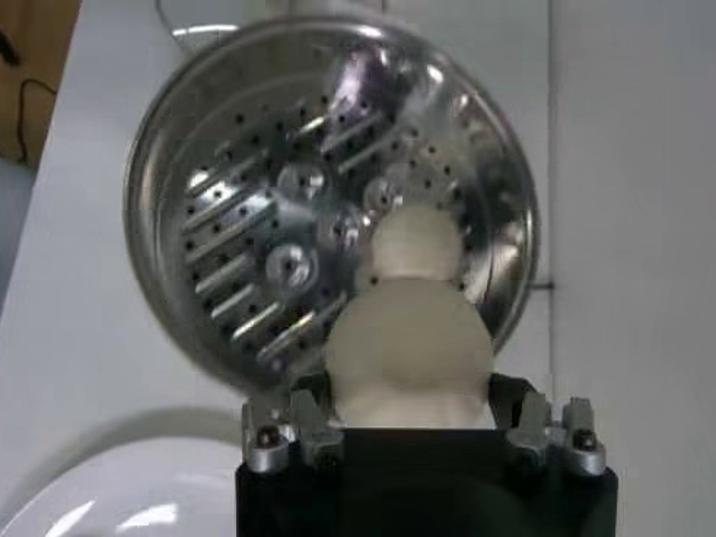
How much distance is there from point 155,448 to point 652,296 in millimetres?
495

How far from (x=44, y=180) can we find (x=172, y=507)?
0.356 m

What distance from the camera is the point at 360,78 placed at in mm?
429

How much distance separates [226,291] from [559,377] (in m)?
0.413

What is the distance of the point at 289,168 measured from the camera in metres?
0.409

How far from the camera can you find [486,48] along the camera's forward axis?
65.6cm

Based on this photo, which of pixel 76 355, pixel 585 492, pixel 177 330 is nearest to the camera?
pixel 585 492

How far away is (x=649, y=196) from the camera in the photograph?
46.5 cm

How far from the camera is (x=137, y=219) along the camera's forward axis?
314mm

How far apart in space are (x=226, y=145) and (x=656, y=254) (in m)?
0.409

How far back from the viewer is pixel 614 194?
0.516 metres

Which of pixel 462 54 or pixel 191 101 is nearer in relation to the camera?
pixel 191 101

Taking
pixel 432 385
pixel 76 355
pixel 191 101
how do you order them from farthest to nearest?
pixel 76 355 > pixel 191 101 > pixel 432 385

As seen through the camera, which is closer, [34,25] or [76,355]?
[76,355]

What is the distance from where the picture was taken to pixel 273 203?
40.1 cm

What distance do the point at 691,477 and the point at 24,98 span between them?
1.584m

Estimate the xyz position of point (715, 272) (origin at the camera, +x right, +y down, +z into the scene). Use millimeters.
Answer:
(300, 3, 380)

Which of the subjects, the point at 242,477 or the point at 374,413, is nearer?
the point at 242,477

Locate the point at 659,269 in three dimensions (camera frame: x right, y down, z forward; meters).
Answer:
(0.290, 0.001, 0.438)

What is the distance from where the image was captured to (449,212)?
0.428m

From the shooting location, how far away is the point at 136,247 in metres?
0.308

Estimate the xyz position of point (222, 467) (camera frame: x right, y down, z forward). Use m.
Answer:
(-0.131, 0.194, 0.471)

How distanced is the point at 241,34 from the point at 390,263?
0.200 metres
